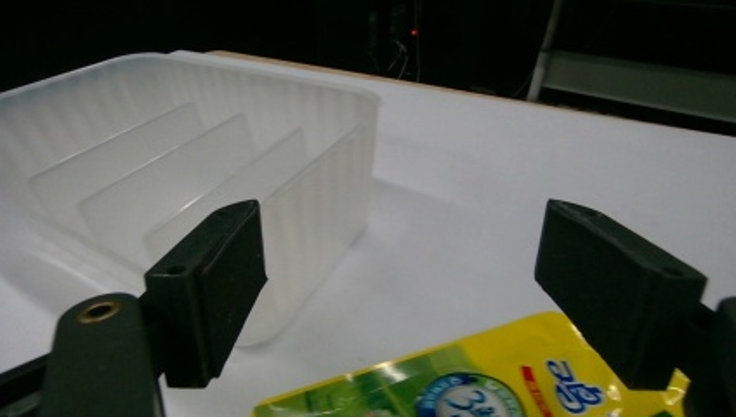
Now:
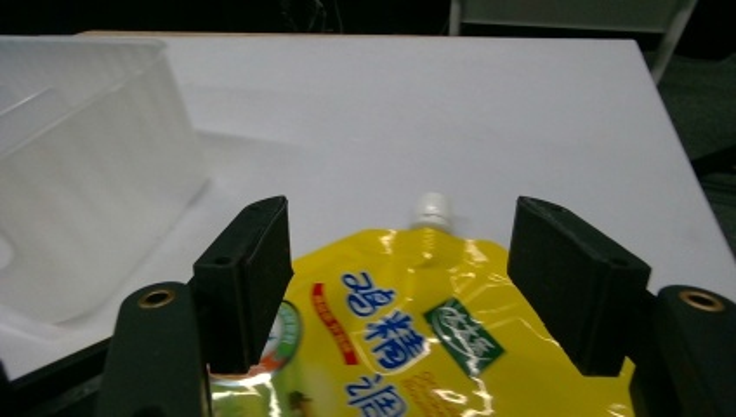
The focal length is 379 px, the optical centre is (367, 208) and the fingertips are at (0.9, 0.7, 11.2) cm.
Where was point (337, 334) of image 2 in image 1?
out of view
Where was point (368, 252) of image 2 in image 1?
[561, 338]
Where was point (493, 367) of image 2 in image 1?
out of view
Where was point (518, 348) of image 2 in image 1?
out of view
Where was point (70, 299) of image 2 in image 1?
[254, 326]
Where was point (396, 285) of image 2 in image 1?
[599, 383]
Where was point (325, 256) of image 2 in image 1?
[519, 334]
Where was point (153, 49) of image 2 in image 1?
[364, 99]
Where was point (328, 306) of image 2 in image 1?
[542, 396]
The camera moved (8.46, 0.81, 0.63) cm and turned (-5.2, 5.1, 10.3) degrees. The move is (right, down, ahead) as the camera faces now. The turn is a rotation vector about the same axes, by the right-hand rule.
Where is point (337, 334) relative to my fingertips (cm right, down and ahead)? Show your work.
In image 1: out of view, so can't triangulate
Estimated depth ≈ 15.2 cm
Right of the camera = (x - centre x) × depth / focal length = (337 - 367) × 15.2 / 379 = -1.2 cm
Down from the camera = (y - centre y) × depth / focal length = (334 - 208) × 15.2 / 379 = 5.1 cm
From the fingertips = (right, down, depth) - fingertips = (-1.2, 5.1, 15.2) - (0.9, 0.7, 11.2) = (-2.1, 4.4, 4.0) cm
Would closing now pinch that exact spot? no
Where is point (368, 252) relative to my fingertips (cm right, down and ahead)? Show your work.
In image 1: (561, 338)
Lens distortion: small
Without the rotation = (561, 338) rotated by (5.2, -5.1, -10.3) degrees = (532, 265)
Parallax in x = 532 - 368 = 164 px
Pixels from centre = 532 - 367 = 165 px
Depth = (focal length × move right - pixels from centre × move ahead) / parallax = (379 × 8.46 - 165 × 0.63) / 164 = (3206.34 - 103.95) / 164 = 3102.39 / 164 = 18.9 cm
Right of the camera = (x - centre x) × depth / focal length = (368 - 367) × 18.9 / 379 = 0.0 cm
Down from the camera = (y - centre y) × depth / focal length = (252 - 208) × 18.9 / 379 = 2.2 cm
From the fingertips = (right, down, depth) - fingertips = (0.0, 2.2, 18.9) - (0.9, 0.7, 11.2) = (-0.9, 1.5, 7.7) cm
Would closing now pinch that exact spot? no
